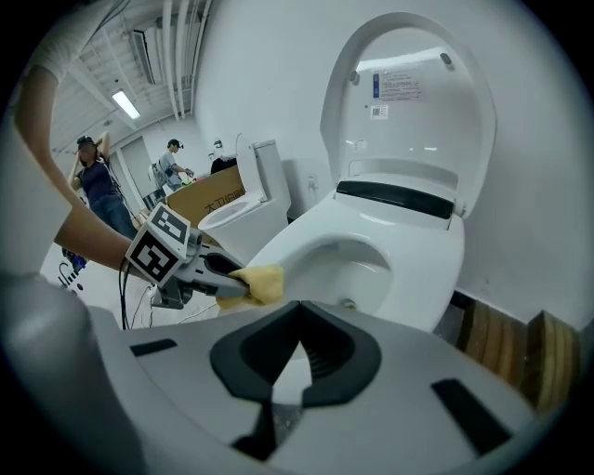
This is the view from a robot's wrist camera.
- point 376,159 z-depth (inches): 13.1
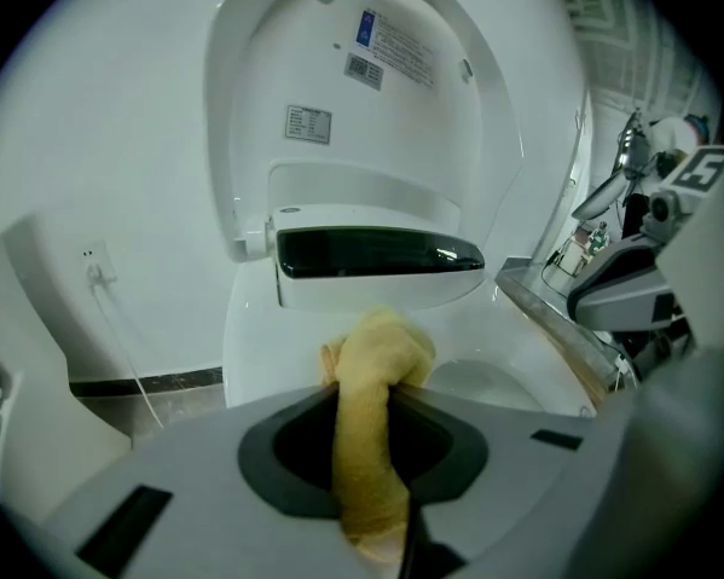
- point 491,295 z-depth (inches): 10.0
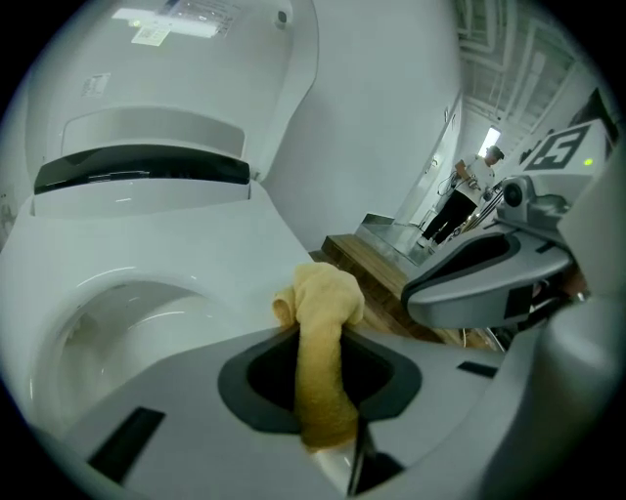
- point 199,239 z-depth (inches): 5.0
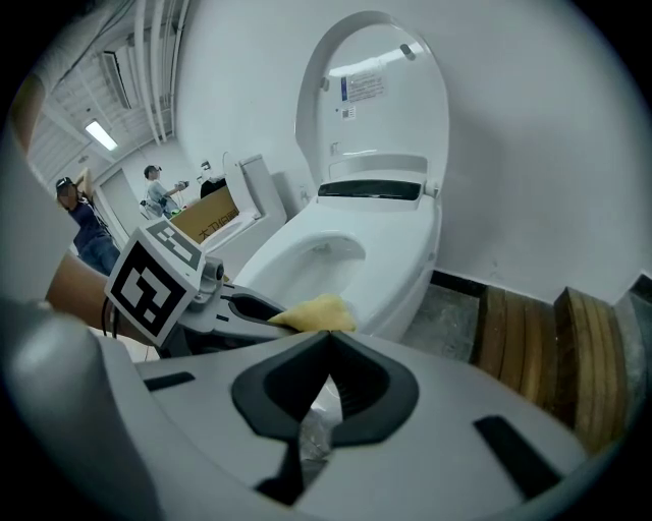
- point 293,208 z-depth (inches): 39.0
